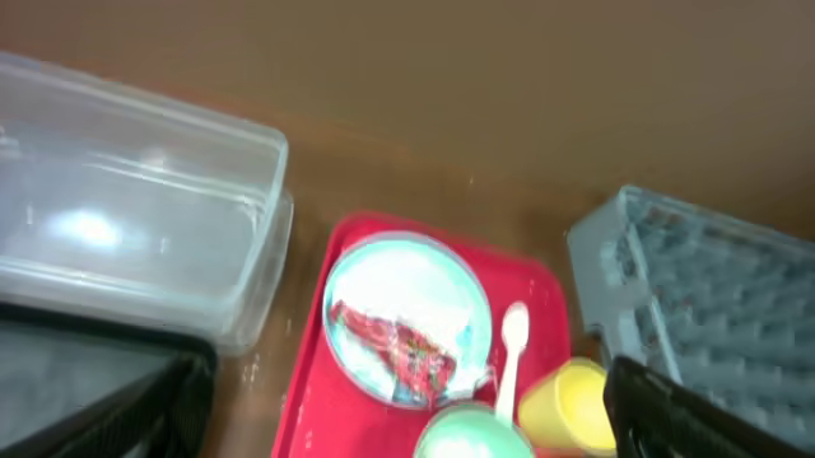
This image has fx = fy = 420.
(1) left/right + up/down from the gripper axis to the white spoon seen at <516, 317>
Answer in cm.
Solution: Go 13 cm to the right and 23 cm down.
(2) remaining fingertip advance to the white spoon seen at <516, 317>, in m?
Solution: 0.32 m from the fingertips.
